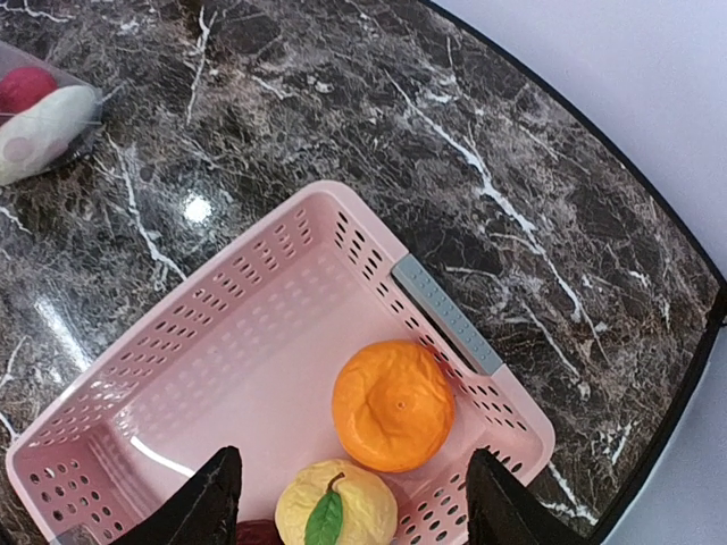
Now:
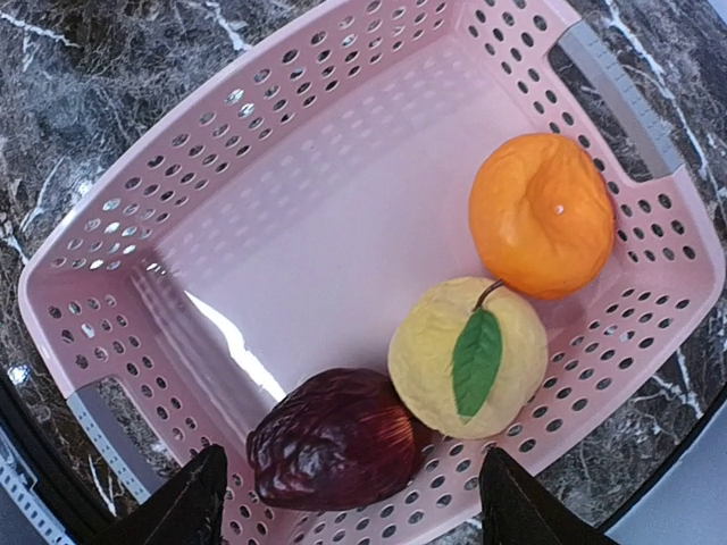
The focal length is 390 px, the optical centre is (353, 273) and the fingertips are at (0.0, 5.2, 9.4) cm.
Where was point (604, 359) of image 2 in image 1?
[449, 513]
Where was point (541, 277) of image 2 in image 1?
[382, 463]
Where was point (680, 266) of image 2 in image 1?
[520, 433]
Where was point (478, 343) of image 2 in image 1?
[326, 517]
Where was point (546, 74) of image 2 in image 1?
[391, 289]
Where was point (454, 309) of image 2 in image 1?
[314, 489]
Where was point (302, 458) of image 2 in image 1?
out of view
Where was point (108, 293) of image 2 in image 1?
[73, 459]
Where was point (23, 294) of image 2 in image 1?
[10, 467]
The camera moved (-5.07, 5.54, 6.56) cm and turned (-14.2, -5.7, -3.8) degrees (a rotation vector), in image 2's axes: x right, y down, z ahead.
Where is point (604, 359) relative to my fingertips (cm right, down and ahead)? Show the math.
Match in image 1: (449, 513)
Lens distortion: too large to triangulate
Depth: about 16.1 cm
Right of the camera: about 12.4 cm
Down from the camera: about 4.2 cm
Offset = (right, down, depth) - fingertips = (12.4, 4.2, 16.1) - (0.0, 5.2, 9.4) = (12.4, -1.0, 6.7) cm
Between the fingers? no
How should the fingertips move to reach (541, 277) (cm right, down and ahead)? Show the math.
Match in image 1: (382, 463)
Lens distortion: too large to triangulate
Depth: about 16.0 cm
Right of the camera: about 8.4 cm
Down from the camera: about 0.2 cm
Offset = (right, down, depth) - fingertips = (8.4, 0.2, 16.0) - (0.0, 5.2, 9.4) = (8.4, -5.0, 6.6) cm
Between the fingers? no
